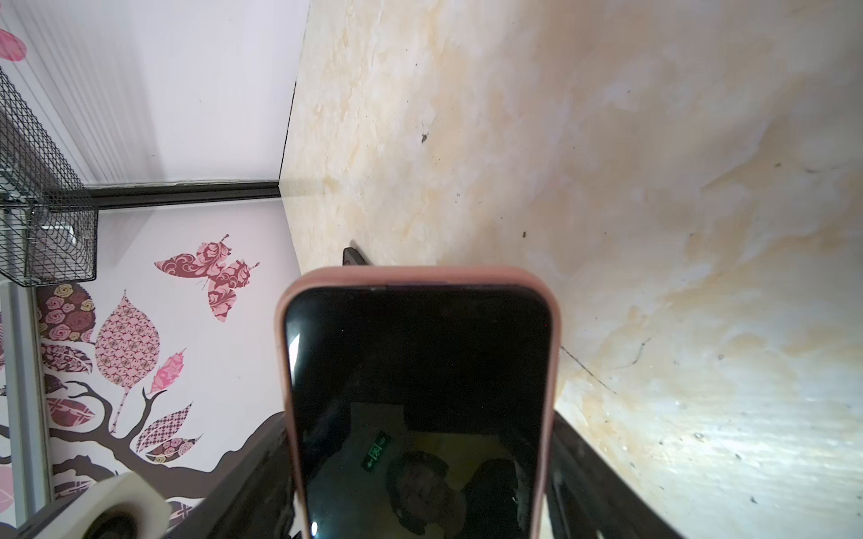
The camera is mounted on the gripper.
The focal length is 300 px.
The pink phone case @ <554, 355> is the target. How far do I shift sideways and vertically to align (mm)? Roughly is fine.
35 right, then 33 up

